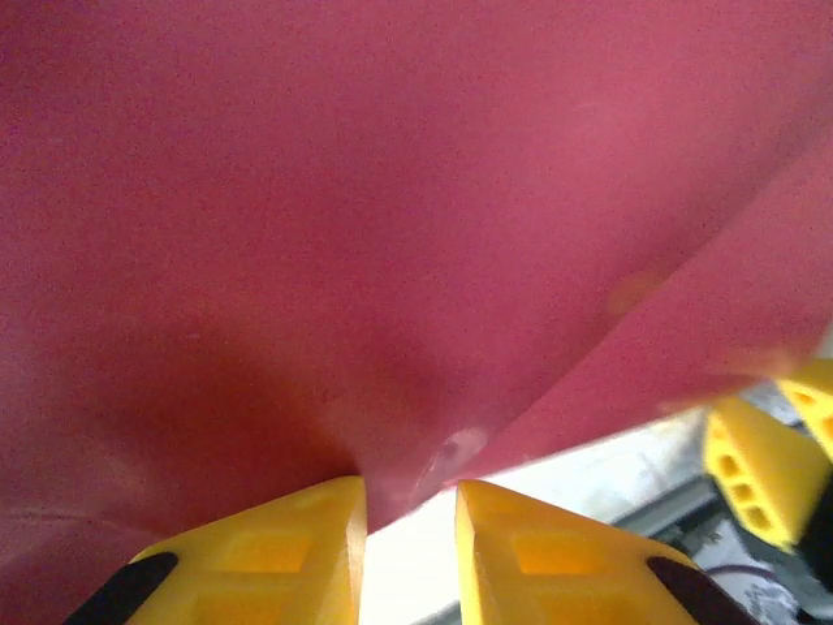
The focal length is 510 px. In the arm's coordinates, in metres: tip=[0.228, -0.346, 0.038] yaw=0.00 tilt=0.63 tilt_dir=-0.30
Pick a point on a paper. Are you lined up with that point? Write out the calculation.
Paper: pixel (389, 235)
Spot straight below the gripper: (356, 432)
Error right in the image ~ 0.013 m
Error up in the image ~ 0.040 m
Image right, in the arm's axes = (cos(yaw), sin(yaw)) = (cos(0.00), sin(0.00)) = (1.000, 0.000)
Image up, in the arm's axes = (-sin(yaw), cos(yaw)) = (0.000, 1.000)
Move = error right * image right + error up * image up = 0.013 * (1.000, 0.000) + 0.040 * (0.000, 1.000) = (0.013, 0.040) m
Goal = tip + move = (0.228, -0.346) + (0.013, 0.040) = (0.241, -0.306) m
Length of the move = sqrt(0.013**2 + 0.040**2) = 0.042 m
Lined up (within 0.02 m)? 0.042 >= 0.02, so no
